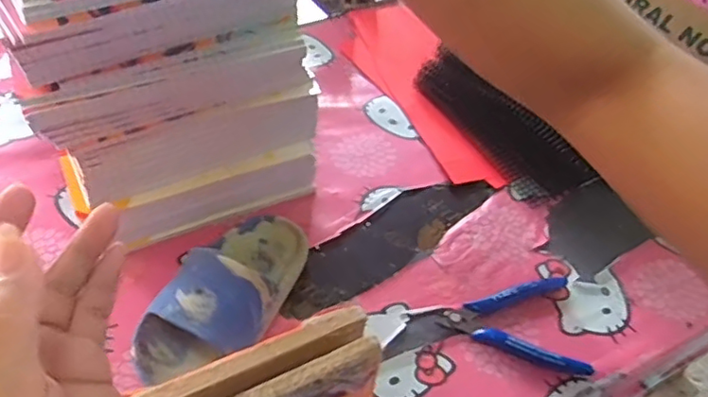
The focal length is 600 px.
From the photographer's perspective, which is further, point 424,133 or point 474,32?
point 424,133

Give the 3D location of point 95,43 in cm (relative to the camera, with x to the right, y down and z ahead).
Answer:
(-16.7, -10.0, 38.7)

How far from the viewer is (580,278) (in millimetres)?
529

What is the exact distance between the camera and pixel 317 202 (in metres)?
0.569

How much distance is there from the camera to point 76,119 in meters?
0.409

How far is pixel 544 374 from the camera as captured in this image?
0.466 m

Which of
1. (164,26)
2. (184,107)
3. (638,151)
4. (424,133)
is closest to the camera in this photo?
(638,151)

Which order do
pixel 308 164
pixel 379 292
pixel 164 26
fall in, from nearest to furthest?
pixel 164 26 → pixel 379 292 → pixel 308 164

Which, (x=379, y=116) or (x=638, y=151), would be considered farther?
(x=379, y=116)

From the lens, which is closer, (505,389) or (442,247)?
(505,389)

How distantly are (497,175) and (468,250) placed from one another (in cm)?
10.3

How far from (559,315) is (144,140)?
1.196 feet

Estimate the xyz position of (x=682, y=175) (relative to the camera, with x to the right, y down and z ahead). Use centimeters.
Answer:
(15.1, -1.1, 27.4)

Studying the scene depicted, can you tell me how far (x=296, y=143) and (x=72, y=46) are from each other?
197 millimetres

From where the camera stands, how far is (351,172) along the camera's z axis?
60.0 cm

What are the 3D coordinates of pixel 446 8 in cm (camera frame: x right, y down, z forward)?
(4.7, -9.8, 30.6)

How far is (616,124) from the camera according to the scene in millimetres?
296

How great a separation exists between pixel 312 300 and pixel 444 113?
0.277 m

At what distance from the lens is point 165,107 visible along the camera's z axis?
440 millimetres

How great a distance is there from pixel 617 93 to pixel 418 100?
0.389 metres

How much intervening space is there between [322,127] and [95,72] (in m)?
0.276

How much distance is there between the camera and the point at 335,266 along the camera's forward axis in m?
0.522

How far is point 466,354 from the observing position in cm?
47.1
